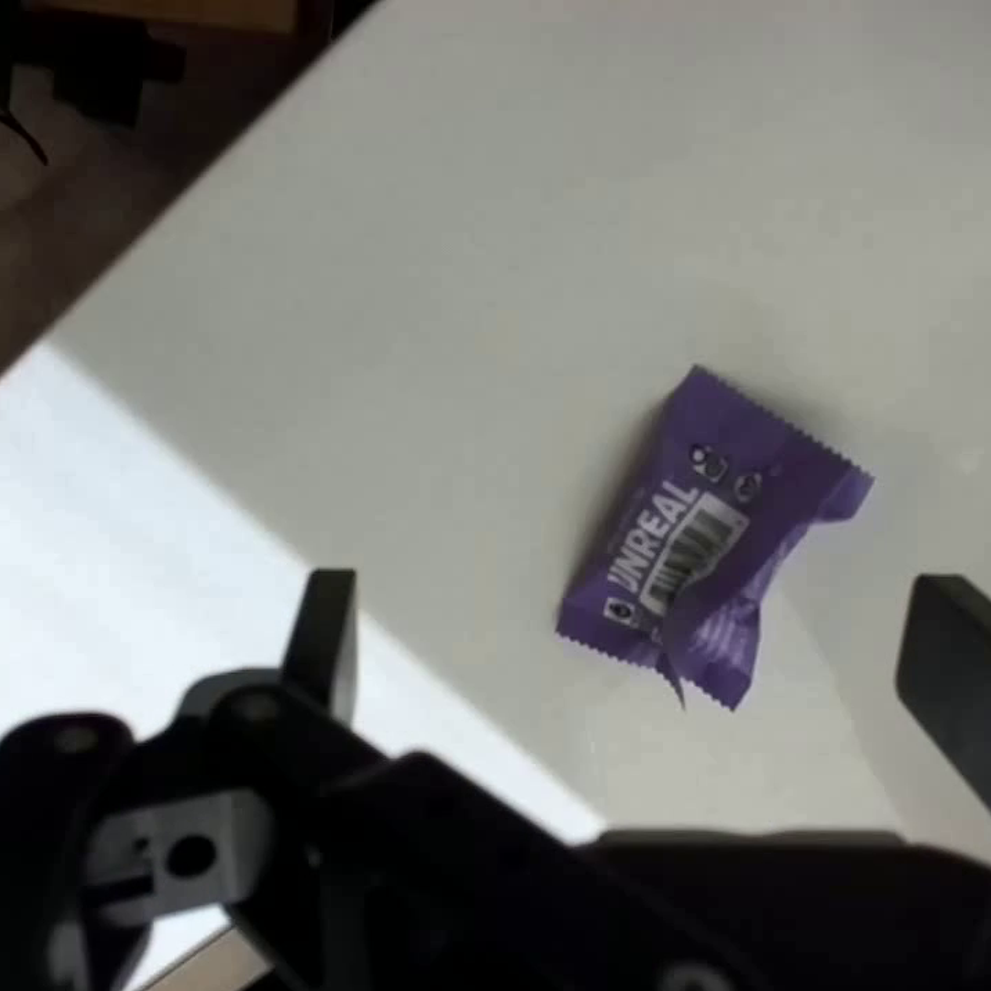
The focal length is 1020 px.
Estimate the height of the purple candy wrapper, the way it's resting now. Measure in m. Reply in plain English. It stands 0.024 m high.
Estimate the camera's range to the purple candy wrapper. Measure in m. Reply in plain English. Roughly 0.234 m from the viewpoint.
